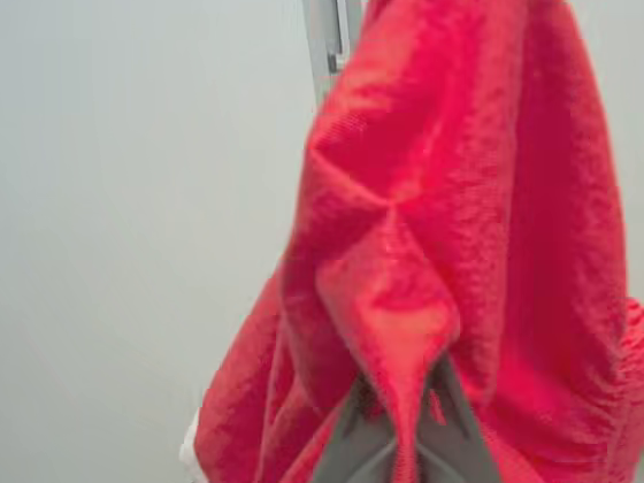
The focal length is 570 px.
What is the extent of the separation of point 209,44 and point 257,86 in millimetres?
68

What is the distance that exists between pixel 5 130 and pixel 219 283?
0.826 ft

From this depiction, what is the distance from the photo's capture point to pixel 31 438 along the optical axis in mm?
532

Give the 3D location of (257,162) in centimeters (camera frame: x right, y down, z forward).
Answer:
(-6.9, -8.5, 64.5)

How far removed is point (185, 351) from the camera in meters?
0.629

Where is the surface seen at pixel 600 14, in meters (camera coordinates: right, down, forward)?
(0.263, -0.215, 0.528)

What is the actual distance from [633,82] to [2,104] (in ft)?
1.790

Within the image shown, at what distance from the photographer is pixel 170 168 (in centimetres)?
57.6

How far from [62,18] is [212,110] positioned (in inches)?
5.99

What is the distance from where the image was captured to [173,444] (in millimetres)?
642

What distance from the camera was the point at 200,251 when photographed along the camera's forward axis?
619 mm

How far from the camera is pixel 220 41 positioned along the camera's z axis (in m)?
0.586

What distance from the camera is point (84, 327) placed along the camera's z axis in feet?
1.795

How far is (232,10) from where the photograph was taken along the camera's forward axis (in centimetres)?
58.8

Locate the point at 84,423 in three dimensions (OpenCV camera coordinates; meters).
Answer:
(-0.233, 0.180, 0.566)

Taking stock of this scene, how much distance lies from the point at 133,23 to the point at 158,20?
2.3cm

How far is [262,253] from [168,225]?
0.128 metres

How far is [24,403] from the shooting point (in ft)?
1.712
